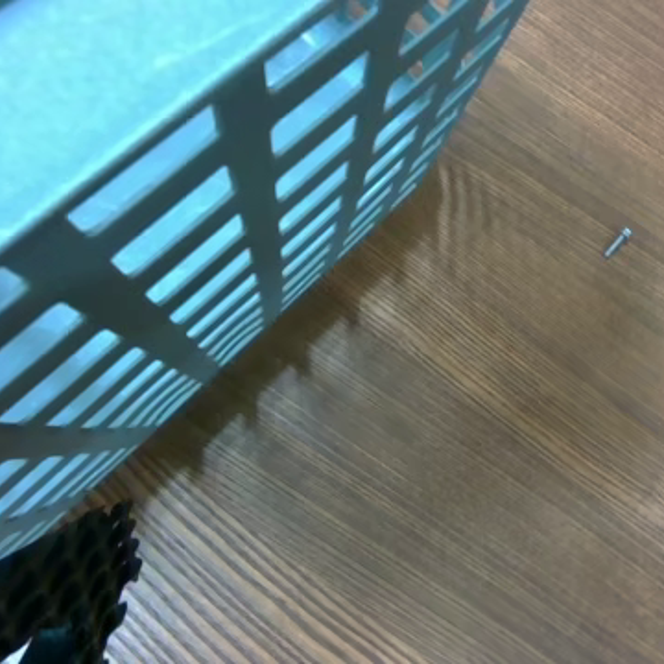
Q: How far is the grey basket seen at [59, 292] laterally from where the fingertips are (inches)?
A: 2.3 in left
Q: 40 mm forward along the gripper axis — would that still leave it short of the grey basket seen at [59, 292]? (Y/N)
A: N
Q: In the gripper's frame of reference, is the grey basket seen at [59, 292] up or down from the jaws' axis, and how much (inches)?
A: 1.4 in up
